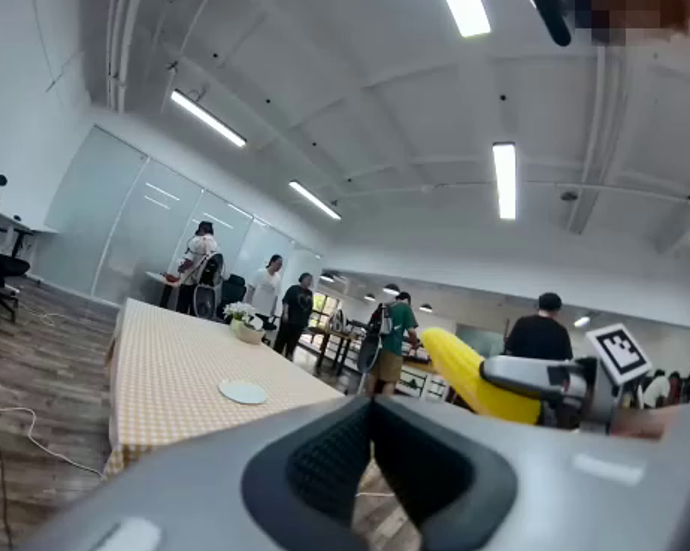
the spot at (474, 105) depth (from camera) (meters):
2.01
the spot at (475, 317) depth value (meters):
5.86
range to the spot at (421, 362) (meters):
2.71
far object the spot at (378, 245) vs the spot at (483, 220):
spot at (378, 245)
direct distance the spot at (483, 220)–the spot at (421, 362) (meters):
2.83
